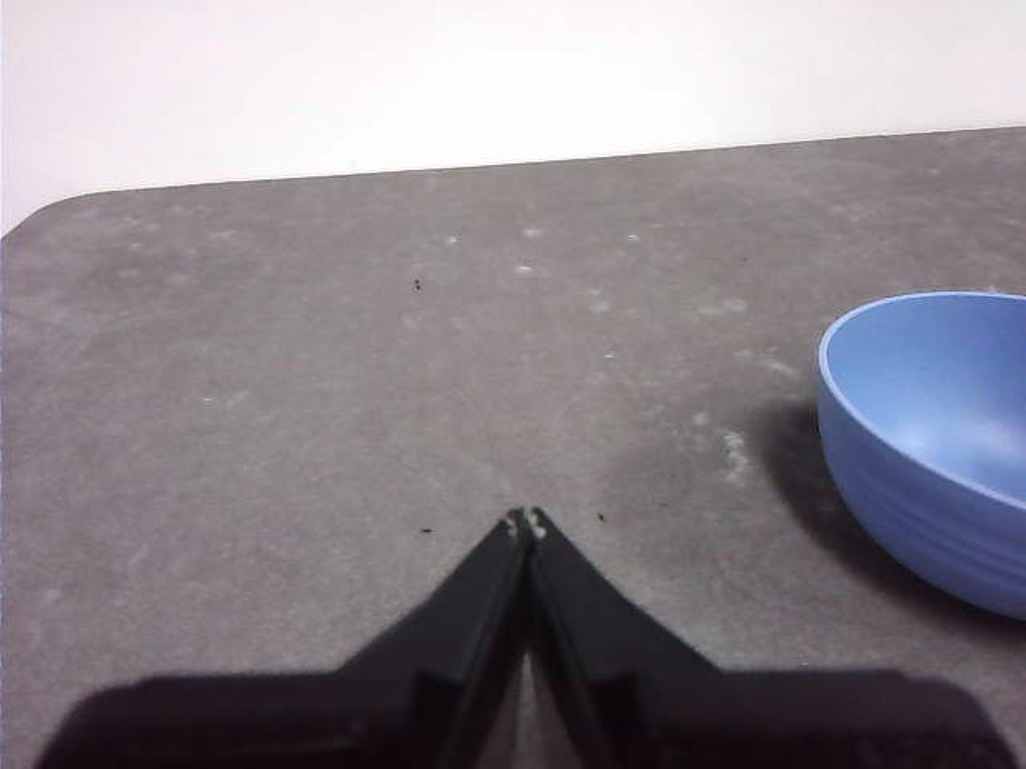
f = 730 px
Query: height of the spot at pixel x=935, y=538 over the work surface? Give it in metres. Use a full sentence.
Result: Measured up from the work surface, the spot at pixel x=935, y=538 is at 0.049 metres.
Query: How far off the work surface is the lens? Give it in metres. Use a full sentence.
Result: The camera is 0.216 metres above the work surface.
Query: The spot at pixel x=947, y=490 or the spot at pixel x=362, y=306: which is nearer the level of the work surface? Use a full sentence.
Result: Of the spot at pixel x=947, y=490 and the spot at pixel x=362, y=306, the spot at pixel x=362, y=306 is lower.
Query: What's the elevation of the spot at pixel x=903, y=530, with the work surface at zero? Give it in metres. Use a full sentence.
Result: Measured up from the work surface, the spot at pixel x=903, y=530 is at 0.043 metres.
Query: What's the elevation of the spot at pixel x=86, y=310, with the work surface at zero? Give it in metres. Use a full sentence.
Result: Measured up from the work surface, the spot at pixel x=86, y=310 is at 0.000 metres.
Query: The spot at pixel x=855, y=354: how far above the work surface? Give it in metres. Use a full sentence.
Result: Measured up from the work surface, the spot at pixel x=855, y=354 is at 0.060 metres.
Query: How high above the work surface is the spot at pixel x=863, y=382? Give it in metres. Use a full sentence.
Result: Relative to the work surface, the height of the spot at pixel x=863, y=382 is 0.047 metres.
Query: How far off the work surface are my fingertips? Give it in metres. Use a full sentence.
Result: To bring its tips level with the work surface, the hand must descend 0.122 metres.
